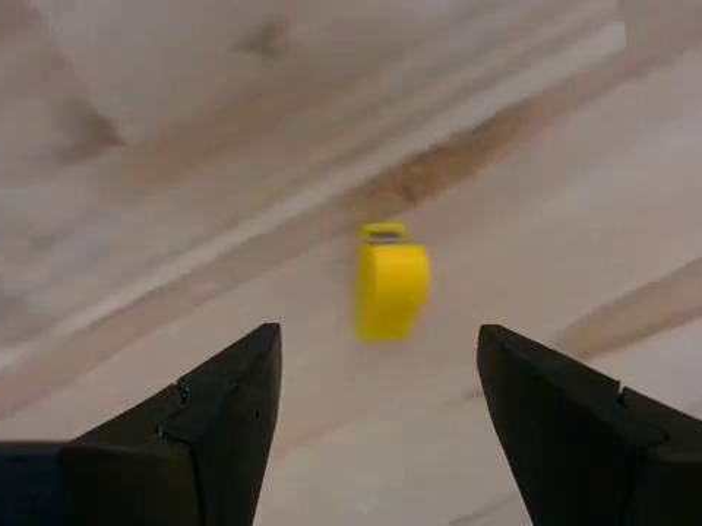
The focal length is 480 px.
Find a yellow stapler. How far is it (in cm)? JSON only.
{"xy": [392, 257], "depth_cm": 14.5}
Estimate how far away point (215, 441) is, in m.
0.064
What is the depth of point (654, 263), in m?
0.195
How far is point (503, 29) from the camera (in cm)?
14.4
